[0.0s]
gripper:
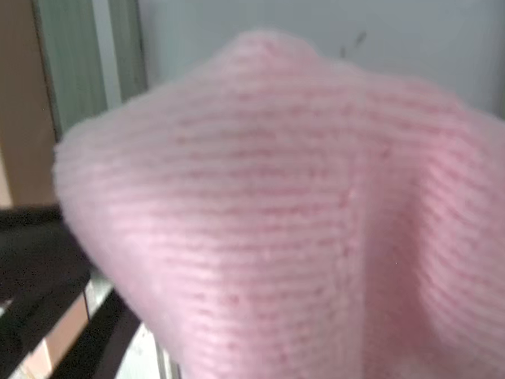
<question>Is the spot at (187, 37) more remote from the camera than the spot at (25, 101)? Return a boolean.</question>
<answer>false</answer>
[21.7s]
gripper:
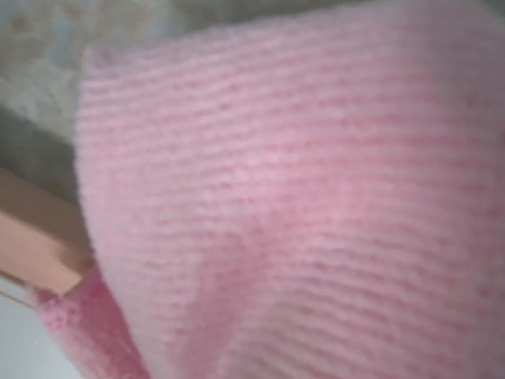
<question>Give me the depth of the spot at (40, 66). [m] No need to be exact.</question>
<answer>0.10 meters</answer>
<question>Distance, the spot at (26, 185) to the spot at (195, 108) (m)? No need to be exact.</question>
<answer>0.07 meters</answer>
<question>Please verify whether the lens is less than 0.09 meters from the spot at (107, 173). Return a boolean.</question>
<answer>true</answer>
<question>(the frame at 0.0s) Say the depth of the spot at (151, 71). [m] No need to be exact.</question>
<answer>0.12 meters</answer>
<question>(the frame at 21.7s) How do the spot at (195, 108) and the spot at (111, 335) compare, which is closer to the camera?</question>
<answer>the spot at (195, 108)</answer>
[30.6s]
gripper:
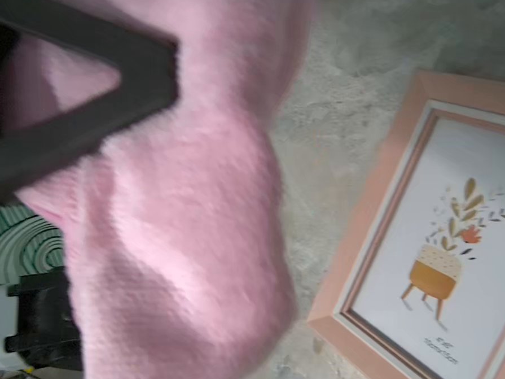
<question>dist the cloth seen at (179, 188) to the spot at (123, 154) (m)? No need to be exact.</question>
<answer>0.02 meters</answer>
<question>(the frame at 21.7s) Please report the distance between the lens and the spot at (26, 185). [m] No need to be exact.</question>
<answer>0.10 meters</answer>
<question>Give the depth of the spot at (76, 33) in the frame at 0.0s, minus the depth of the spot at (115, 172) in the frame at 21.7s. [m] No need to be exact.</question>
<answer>0.06 meters</answer>
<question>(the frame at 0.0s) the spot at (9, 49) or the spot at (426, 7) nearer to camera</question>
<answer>the spot at (426, 7)</answer>
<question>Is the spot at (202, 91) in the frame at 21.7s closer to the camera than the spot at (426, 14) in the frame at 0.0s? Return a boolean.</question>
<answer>true</answer>
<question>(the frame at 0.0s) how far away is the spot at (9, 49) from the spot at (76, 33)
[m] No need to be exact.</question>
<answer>0.03 meters</answer>
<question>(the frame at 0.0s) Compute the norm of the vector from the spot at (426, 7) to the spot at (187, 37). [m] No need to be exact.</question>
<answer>0.06 meters</answer>
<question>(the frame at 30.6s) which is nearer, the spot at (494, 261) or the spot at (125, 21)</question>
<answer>the spot at (125, 21)</answer>
